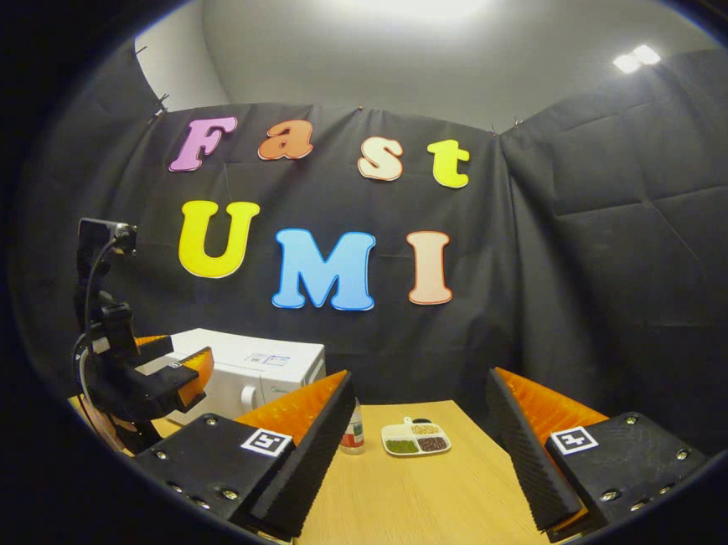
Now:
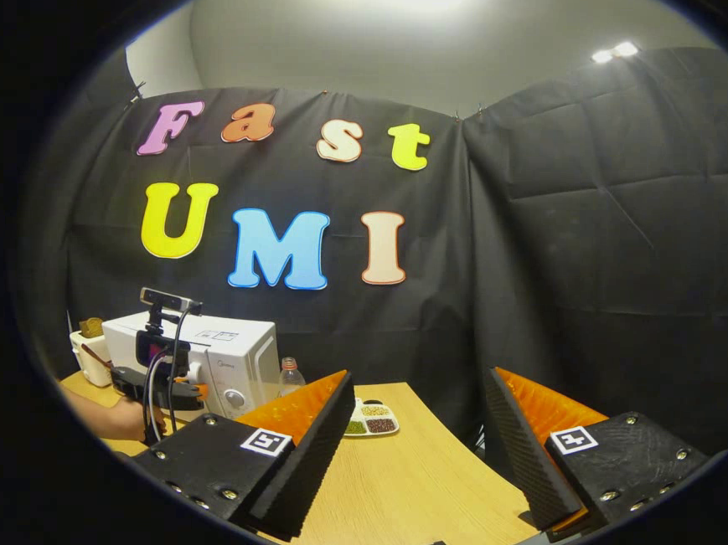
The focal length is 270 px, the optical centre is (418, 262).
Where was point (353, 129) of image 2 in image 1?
[392, 146]
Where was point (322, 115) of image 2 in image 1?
[360, 132]
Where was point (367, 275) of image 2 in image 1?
[414, 295]
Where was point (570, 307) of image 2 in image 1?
[619, 323]
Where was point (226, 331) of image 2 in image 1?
[276, 355]
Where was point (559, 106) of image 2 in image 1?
[596, 119]
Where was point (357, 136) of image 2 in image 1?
[397, 154]
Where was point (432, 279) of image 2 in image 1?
[479, 298]
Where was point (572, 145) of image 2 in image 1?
[614, 159]
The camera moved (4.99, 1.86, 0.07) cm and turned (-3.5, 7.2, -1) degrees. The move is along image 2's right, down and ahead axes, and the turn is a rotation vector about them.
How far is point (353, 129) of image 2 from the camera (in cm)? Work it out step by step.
In image 1: (392, 146)
Lens distortion: too large to triangulate
Depth by eye ~ 104.0 cm
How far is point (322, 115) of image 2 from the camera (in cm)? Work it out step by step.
In image 1: (360, 132)
Lens distortion: too large to triangulate
Depth by eye ~ 100.6 cm
